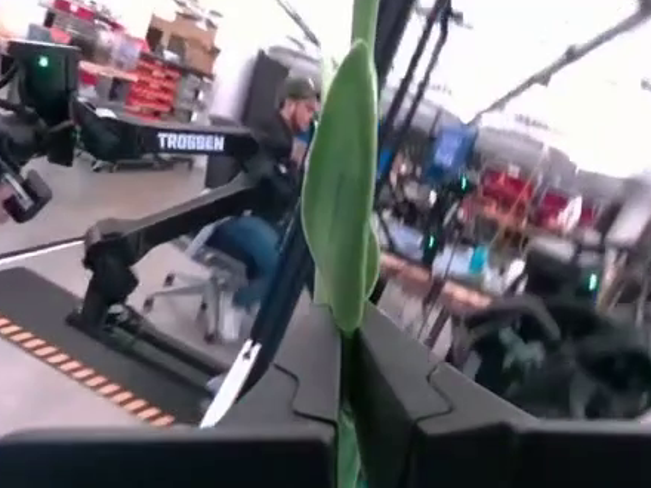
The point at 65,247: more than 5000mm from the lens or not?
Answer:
nope
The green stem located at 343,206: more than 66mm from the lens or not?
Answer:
yep
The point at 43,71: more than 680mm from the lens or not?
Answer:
nope
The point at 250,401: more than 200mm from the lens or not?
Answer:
nope
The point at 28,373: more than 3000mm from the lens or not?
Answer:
nope
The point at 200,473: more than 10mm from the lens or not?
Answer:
yep
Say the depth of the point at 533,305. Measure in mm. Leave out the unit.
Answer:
378
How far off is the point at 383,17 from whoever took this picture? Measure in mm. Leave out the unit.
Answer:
506
